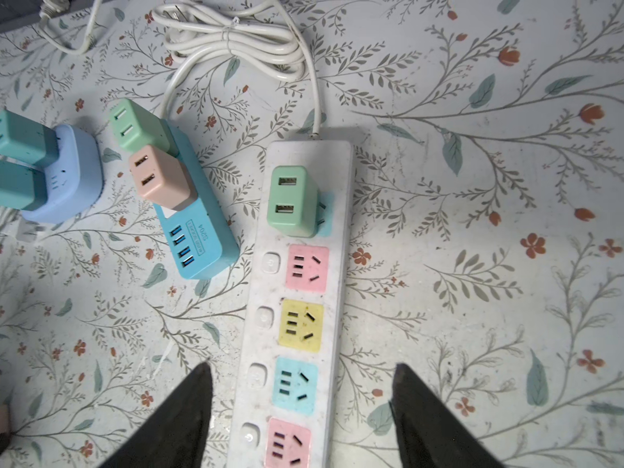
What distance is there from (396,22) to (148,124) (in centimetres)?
25.0

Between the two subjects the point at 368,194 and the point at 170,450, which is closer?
the point at 170,450

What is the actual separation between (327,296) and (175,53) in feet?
1.043

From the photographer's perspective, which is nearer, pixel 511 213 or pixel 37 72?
pixel 511 213

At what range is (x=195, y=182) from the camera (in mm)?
250

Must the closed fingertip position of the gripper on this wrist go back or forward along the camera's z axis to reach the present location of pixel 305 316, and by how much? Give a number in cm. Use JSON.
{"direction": "forward", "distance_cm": 11.2}

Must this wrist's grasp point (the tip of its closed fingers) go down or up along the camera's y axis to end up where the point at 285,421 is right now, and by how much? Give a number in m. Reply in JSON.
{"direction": "down", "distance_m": 0.085}

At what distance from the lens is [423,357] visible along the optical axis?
0.698 ft

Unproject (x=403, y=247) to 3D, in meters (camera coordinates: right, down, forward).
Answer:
(0.077, 0.010, 0.226)

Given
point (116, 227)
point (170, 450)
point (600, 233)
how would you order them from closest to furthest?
point (170, 450)
point (600, 233)
point (116, 227)

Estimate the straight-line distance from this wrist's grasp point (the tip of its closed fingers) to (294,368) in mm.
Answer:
120

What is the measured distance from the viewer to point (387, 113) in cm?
24.3

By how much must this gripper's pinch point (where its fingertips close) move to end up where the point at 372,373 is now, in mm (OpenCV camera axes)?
(54, 58, 125)

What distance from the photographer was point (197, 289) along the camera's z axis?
26.5 cm

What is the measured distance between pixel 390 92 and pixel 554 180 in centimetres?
14.7

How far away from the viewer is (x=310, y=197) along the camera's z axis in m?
0.184

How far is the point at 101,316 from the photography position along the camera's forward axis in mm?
288

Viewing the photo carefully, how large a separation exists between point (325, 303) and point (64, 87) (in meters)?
0.458

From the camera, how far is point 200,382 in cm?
8.0

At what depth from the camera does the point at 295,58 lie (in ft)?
0.813

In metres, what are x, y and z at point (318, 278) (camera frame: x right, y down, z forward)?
(0.005, 0.033, 0.208)

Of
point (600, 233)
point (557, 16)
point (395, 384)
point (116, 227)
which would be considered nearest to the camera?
point (395, 384)

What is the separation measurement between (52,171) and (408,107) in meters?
0.394

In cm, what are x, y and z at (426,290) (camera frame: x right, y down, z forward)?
(9.3, 4.3, 21.8)

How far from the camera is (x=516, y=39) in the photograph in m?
0.226

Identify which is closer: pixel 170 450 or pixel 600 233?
pixel 170 450

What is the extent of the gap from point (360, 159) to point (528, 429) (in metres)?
0.227
